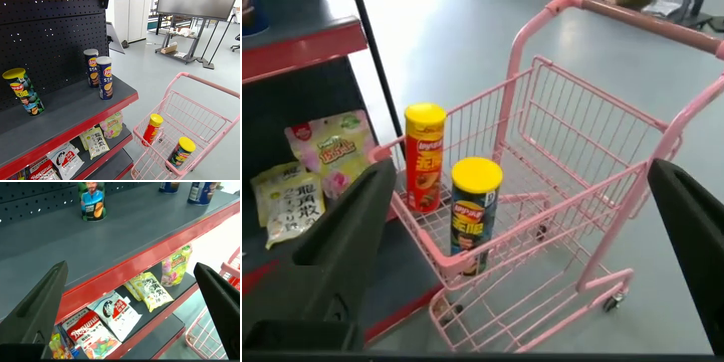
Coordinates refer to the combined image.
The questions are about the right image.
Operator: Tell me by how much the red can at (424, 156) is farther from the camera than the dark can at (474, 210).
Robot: Behind the dark can at (474, 210), at a greater camera distance, sits the red can at (424, 156), by 13cm.
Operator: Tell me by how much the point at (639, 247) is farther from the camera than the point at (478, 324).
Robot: Behind the point at (478, 324), at a greater camera distance, sits the point at (639, 247), by 18cm.
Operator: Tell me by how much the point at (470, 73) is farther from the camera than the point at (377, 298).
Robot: Behind the point at (377, 298), at a greater camera distance, sits the point at (470, 73), by 125cm.
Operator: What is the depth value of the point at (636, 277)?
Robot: Seen from the camera, the point at (636, 277) lies at a depth of 114cm.
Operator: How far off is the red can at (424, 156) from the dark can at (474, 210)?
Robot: The vector from the dark can at (474, 210) to the red can at (424, 156) has a length of 18cm.
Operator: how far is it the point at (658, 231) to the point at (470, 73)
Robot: The distance from the point at (658, 231) to the point at (470, 73) is 158cm.
